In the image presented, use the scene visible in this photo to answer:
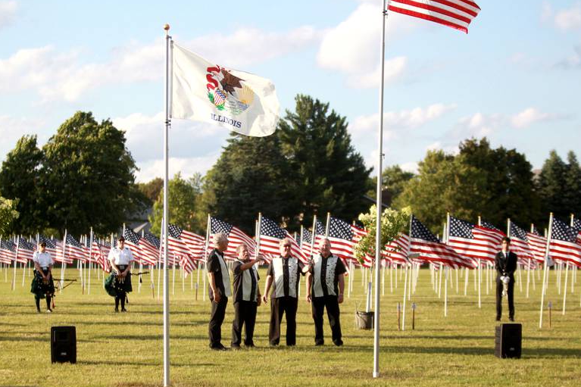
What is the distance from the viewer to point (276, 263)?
17.2 meters

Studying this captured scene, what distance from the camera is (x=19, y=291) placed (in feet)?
126

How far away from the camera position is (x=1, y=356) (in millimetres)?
15485

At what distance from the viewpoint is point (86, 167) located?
7938 cm

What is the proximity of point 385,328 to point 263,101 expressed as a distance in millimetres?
9615

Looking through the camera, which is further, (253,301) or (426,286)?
(426,286)

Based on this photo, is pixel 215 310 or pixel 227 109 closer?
pixel 227 109

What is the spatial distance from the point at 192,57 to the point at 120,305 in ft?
57.8

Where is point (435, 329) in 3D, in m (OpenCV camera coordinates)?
(3.43, 3.20, 20.98)

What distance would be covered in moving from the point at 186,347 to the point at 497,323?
9275mm

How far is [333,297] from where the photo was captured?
17.3 meters

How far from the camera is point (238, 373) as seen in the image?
13.3 meters

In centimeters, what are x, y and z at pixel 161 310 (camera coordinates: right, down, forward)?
(-382, 348, 2635)

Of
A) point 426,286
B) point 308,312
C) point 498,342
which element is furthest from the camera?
point 426,286

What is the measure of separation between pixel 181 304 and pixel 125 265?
3.40 metres

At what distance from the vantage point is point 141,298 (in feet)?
107

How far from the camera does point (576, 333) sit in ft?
65.9

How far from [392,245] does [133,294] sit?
1243 centimetres

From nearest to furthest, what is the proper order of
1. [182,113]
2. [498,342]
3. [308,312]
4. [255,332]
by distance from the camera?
[182,113] → [498,342] → [255,332] → [308,312]

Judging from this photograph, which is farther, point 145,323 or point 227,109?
point 145,323

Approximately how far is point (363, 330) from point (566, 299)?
15.7 m

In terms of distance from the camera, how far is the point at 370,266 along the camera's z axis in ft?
86.8

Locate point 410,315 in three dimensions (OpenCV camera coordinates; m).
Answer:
(3.32, 3.38, 24.65)
